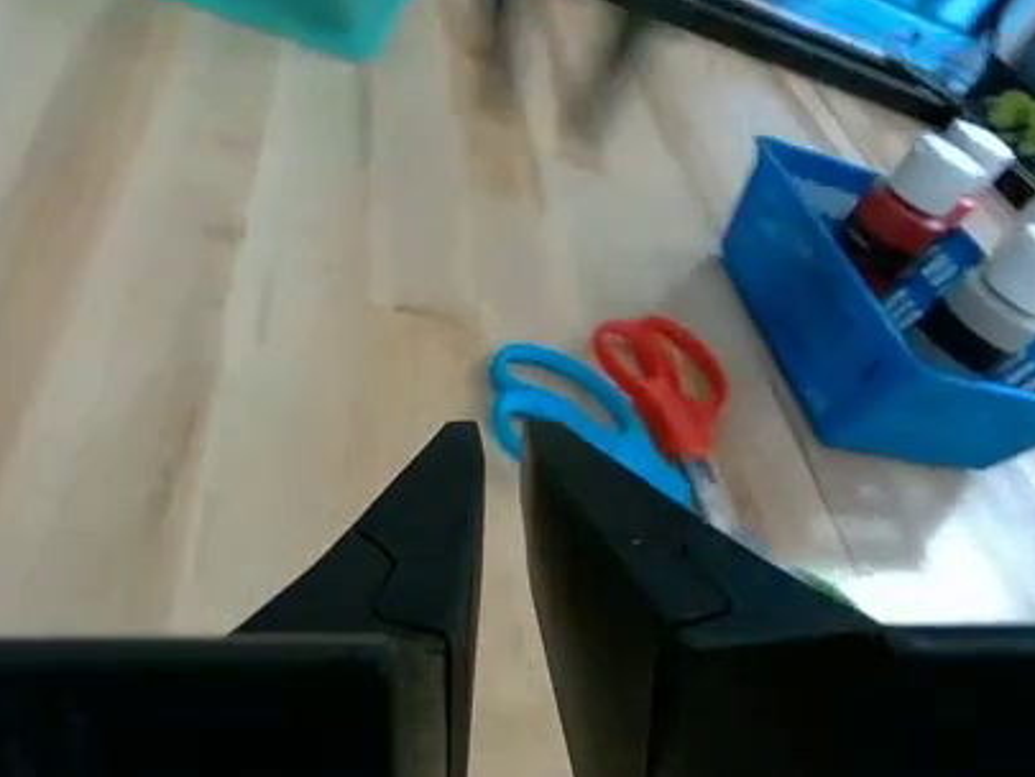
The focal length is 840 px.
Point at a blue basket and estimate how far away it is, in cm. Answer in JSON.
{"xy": [900, 407], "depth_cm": 30.3}
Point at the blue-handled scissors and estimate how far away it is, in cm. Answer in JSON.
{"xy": [509, 384], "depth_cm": 28.2}
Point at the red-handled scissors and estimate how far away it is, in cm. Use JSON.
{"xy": [645, 346], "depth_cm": 32.3}
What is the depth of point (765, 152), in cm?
37.7
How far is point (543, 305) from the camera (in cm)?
33.0
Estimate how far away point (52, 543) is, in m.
0.19
